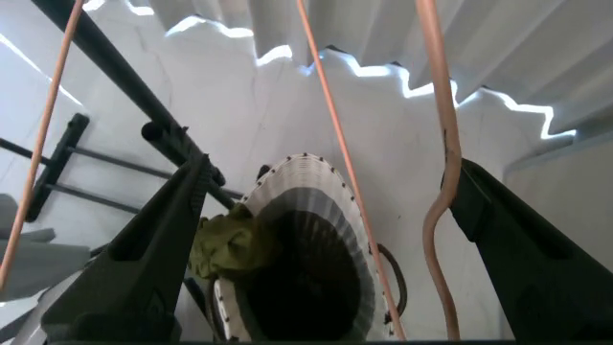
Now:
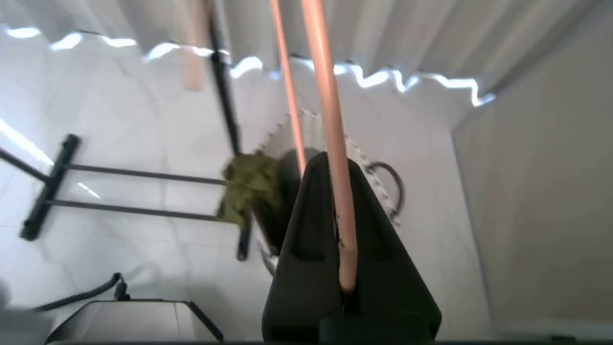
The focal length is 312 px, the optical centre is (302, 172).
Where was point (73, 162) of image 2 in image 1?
[77, 145]
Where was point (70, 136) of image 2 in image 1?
[78, 116]
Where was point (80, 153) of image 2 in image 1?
[86, 136]
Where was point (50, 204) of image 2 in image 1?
[49, 188]
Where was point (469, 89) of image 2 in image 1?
[541, 116]
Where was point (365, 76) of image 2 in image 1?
[411, 86]
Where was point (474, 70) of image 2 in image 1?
[554, 97]
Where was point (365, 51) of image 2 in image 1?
[415, 55]
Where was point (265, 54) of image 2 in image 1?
[296, 44]
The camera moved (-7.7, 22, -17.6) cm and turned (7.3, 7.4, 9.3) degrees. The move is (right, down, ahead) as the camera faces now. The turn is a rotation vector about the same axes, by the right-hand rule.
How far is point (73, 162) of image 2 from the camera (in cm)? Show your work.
Same point in image 1: (77, 145)
Lens distortion: small
Corrected for the turn = (77, 145) rotated by (-7.3, -7.4, -9.3) degrees = (10, 228)
Parallax in y = 228 − 162 = 66 px
Pixels from centre = 228 − 172 = 56 px
Depth = (focal length × move down − pixels from centre × move ahead) ÷ parallax = (312 × 22 − 56 × (-17.6)) ÷ 66 = (6864 − (-985.6)) ÷ 66 = 7849.6 ÷ 66 = 118.9 cm
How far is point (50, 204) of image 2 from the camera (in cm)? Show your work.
Same point in image 1: (49, 188)
Lens distortion: small
Corrected for the turn = (49, 188) rotated by (-7.3, -7.4, -9.3) degrees = (-23, 284)
Parallax in y = 284 − 204 = 80 px
Pixels from centre = 284 − 172 = 112 px
Depth = (focal length × move down − pixels from centre × move ahead) ÷ parallax = (312 × 22 − 112 × (-17.6)) ÷ 80 = (6864 − (-1971.2)) ÷ 80 = 8835.2 ÷ 80 = 110.4 cm
